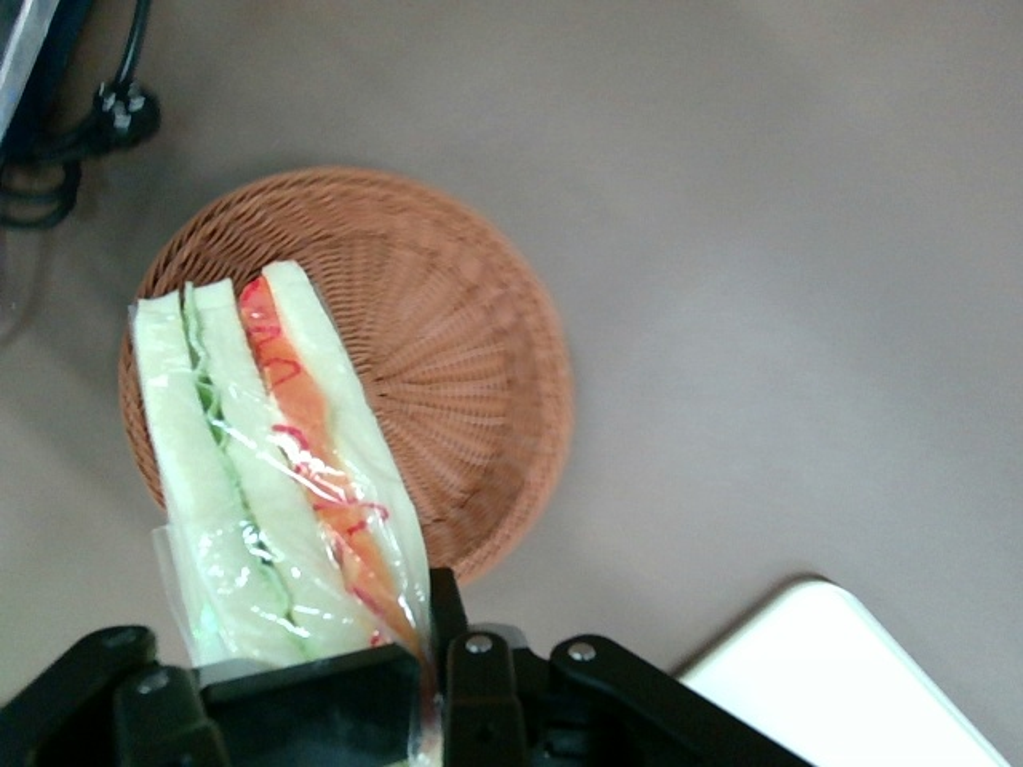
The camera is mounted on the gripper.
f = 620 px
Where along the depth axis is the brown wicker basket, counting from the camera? 44 centimetres.
